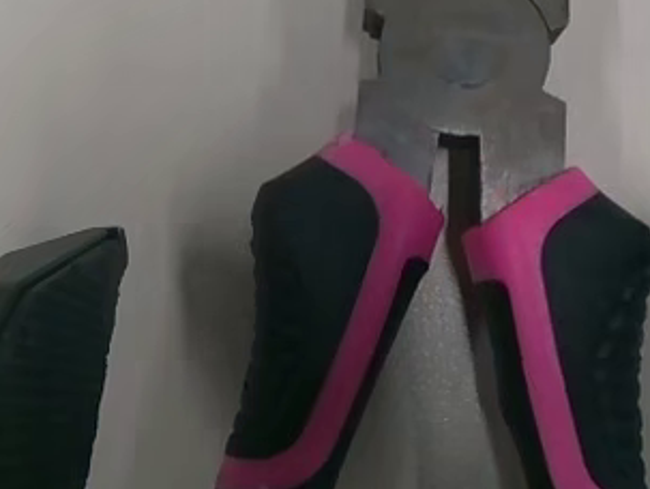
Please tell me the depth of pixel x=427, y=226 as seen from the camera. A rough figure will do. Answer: Approx. 10 cm
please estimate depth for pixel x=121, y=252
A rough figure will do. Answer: Approx. 10 cm
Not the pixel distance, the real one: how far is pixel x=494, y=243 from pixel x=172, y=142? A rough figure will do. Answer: Approx. 4 cm
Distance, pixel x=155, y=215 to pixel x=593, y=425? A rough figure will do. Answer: Approx. 6 cm
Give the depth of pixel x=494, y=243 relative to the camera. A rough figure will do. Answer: Approx. 10 cm
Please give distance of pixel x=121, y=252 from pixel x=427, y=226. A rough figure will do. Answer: Approx. 4 cm
